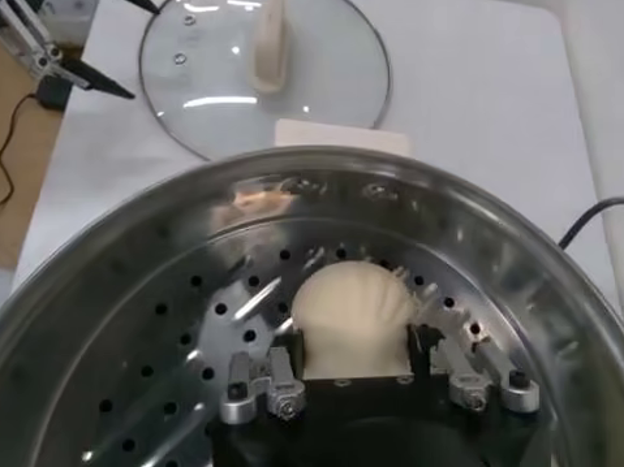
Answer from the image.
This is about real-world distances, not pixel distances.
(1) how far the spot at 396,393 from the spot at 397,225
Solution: around 0.126 m
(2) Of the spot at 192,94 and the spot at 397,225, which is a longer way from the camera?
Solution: the spot at 192,94
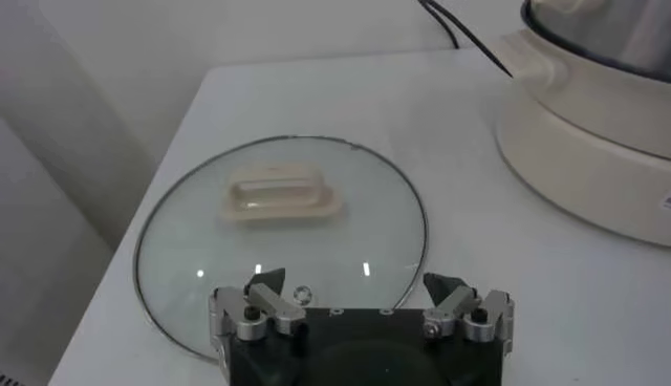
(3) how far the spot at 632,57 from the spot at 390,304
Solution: around 0.257 m
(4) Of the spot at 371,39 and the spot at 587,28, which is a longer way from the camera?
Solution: the spot at 371,39
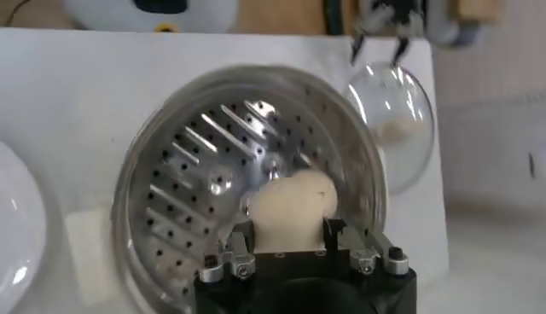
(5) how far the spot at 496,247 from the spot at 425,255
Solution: around 0.301 m
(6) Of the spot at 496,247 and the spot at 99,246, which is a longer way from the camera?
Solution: the spot at 496,247
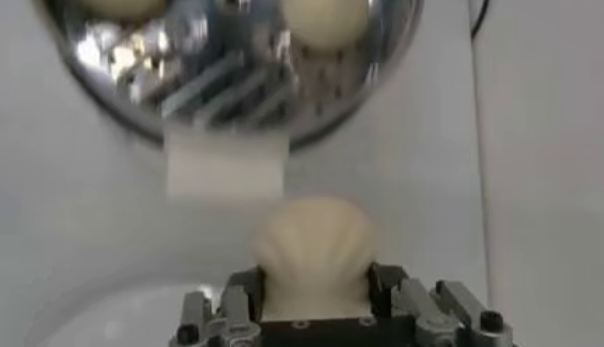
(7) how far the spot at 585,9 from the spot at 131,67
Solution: around 0.682 m
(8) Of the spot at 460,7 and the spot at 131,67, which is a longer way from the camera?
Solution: the spot at 460,7
